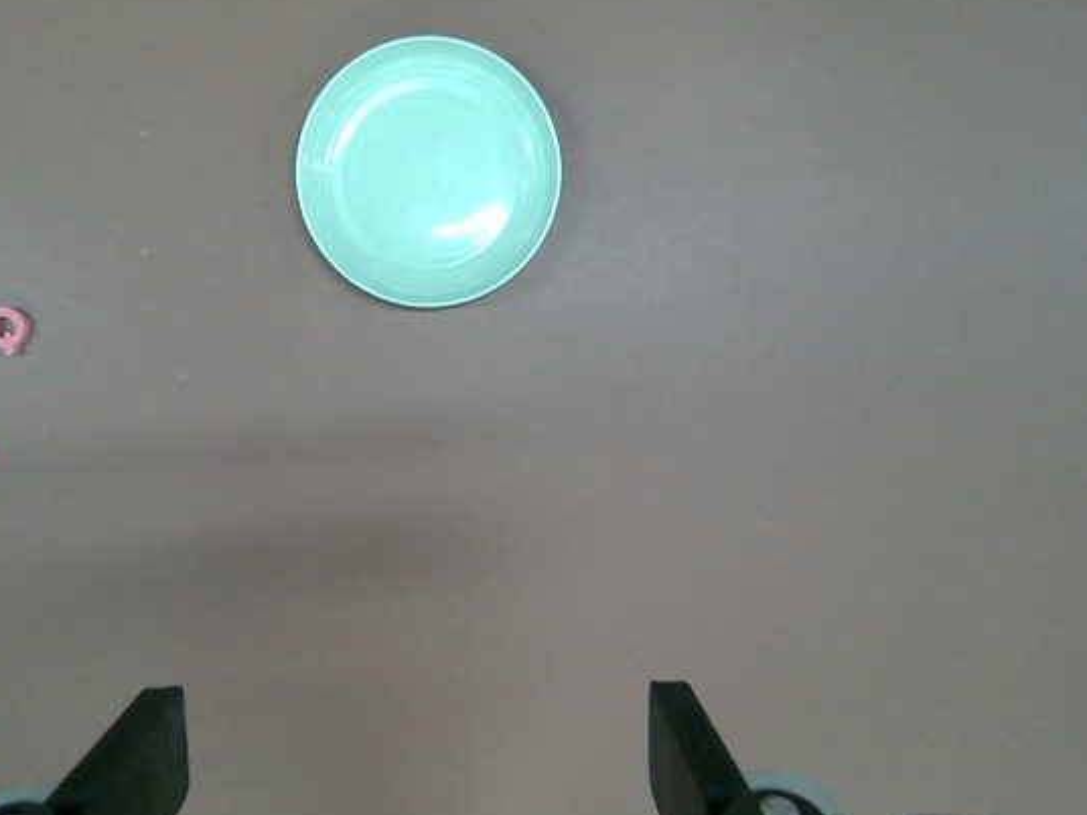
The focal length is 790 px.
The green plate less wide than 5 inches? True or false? False
